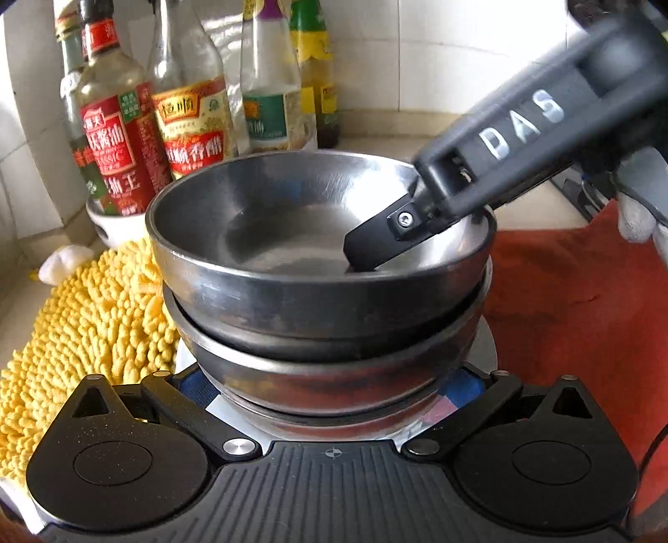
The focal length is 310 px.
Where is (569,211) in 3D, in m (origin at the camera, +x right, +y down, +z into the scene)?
(0.315, -0.092, 0.320)

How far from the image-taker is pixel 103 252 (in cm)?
27.9

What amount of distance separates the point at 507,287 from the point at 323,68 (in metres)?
0.358

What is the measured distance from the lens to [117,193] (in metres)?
0.230

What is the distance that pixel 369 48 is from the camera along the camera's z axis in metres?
0.390

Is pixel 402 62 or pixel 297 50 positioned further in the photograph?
pixel 402 62

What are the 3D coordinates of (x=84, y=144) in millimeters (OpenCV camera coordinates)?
(-251, -138, 218)

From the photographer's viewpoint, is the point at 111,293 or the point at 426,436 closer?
the point at 426,436

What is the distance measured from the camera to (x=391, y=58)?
1.315 ft

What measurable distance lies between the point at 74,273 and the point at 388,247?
32.2 centimetres

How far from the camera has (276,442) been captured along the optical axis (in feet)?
0.203

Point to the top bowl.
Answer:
[292,226]

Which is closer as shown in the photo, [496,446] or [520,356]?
[496,446]

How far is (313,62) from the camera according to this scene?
0.344 metres

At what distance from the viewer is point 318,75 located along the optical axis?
1.184ft

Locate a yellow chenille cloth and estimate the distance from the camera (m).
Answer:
[84, 326], 0.201 m

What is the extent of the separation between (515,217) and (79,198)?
0.554 m

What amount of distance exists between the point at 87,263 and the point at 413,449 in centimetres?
34.1

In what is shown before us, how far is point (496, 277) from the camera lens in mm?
242
